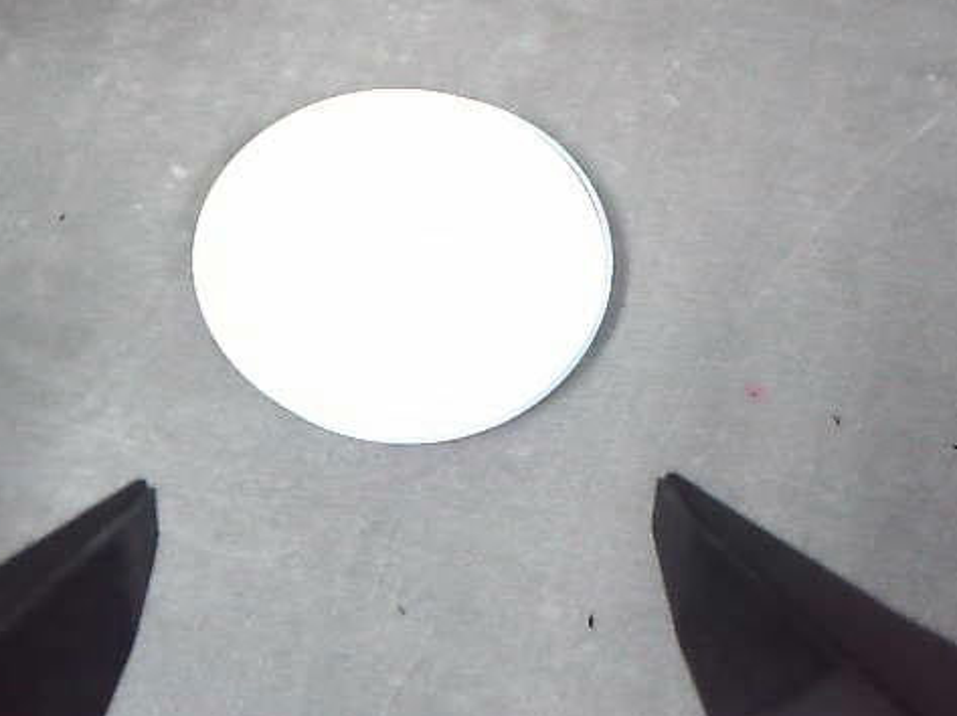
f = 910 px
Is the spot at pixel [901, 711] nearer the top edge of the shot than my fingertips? no
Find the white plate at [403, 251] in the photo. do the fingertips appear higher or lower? lower
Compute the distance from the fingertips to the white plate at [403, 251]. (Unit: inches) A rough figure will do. 14
